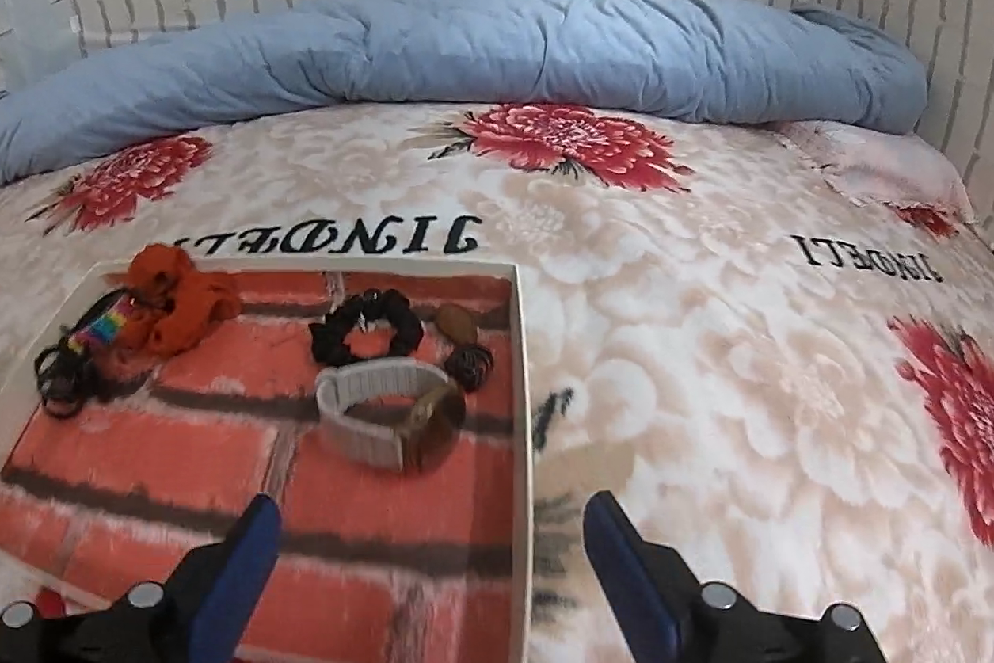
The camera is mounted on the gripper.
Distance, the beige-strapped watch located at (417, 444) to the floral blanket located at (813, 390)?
26.2 cm
